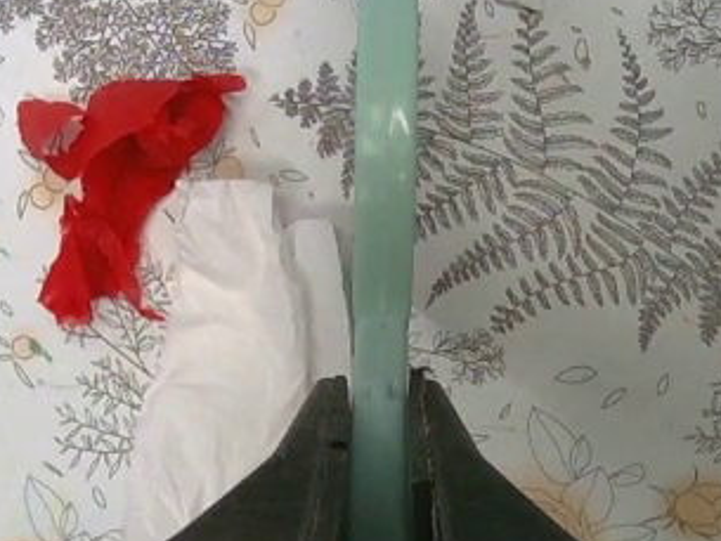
Would point x=381, y=447 be farther from the viewpoint than point x=138, y=494?
A. No B. Yes
A
Point x=466, y=499 and point x=712, y=511: which is further from the camera?
A. point x=712, y=511 B. point x=466, y=499
A
Which is the far one, point x=447, y=386 or point x=405, y=525?
A. point x=405, y=525 B. point x=447, y=386
B
Say the depth of point x=183, y=322.
A. 29.2 centimetres B. 46.7 centimetres
A
